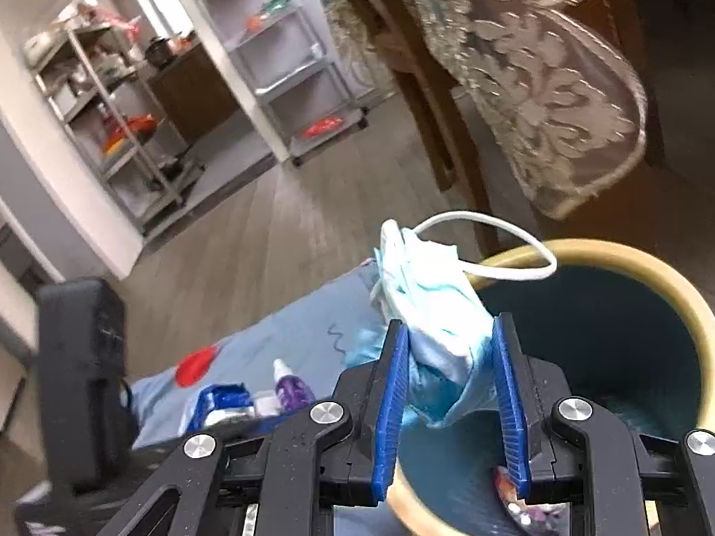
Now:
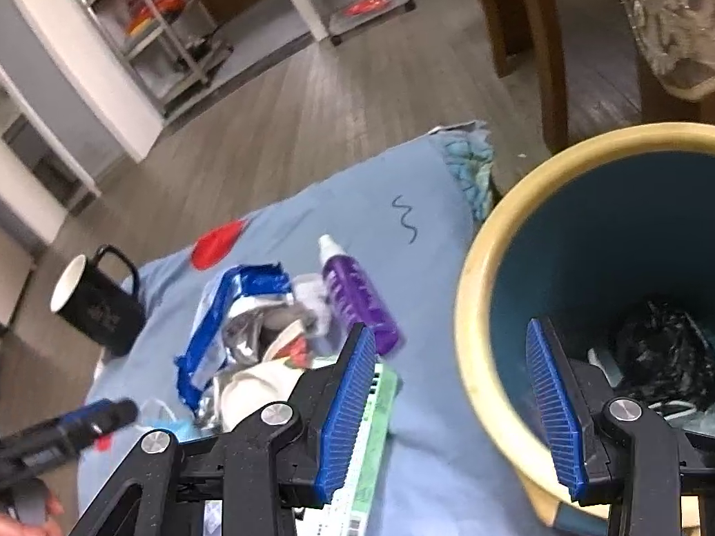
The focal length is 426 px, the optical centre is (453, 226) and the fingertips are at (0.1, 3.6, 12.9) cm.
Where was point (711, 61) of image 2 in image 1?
[562, 186]
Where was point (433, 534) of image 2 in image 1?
out of view
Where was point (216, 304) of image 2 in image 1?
[195, 416]
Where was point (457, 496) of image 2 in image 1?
out of view
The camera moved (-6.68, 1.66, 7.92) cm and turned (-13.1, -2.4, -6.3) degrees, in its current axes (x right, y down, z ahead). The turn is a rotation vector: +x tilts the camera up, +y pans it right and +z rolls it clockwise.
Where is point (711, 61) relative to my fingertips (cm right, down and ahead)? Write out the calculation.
In image 1: (562, 186)
Lens distortion: too large to triangulate
Estimated depth ≈ 23.1 cm
Right of the camera ≈ 17.3 cm
Down from the camera ≈ -11.1 cm
Offset = (right, down, depth) − fingertips = (17.3, -11.1, 23.1) − (0.1, 3.6, 12.9) = (17.2, -14.7, 10.2) cm
Between the fingers? no
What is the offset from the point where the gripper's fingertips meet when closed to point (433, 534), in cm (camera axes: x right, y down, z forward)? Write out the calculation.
In image 1: out of view, so can't triangulate
Estimated depth ≈ 19.0 cm
Right of the camera ≈ -1.1 cm
Down from the camera ≈ 17.0 cm
Offset = (right, down, depth) − fingertips = (-1.1, 17.0, 19.0) − (0.1, 3.6, 12.9) = (-1.2, 13.4, 6.1) cm
Between the fingers? no
